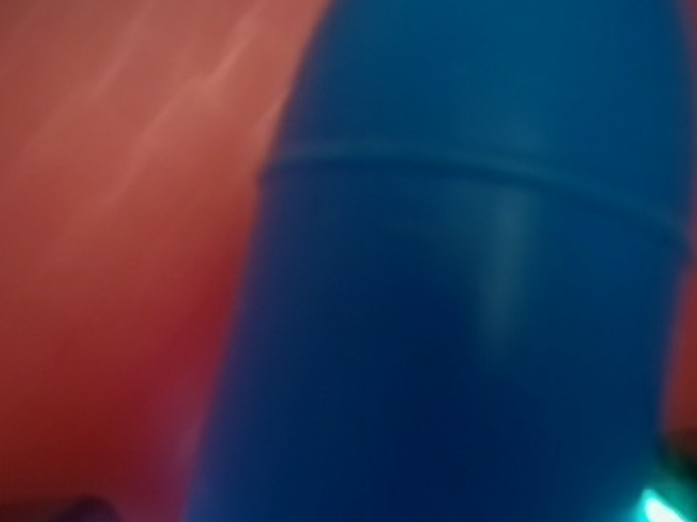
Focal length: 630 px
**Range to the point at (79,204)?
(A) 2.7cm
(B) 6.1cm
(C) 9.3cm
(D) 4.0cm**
C

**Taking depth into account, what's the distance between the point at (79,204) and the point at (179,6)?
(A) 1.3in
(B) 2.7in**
A

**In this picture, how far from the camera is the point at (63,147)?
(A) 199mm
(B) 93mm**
B

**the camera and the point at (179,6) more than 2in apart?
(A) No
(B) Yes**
B

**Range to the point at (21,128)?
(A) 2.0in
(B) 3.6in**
B

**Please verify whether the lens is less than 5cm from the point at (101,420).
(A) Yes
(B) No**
B

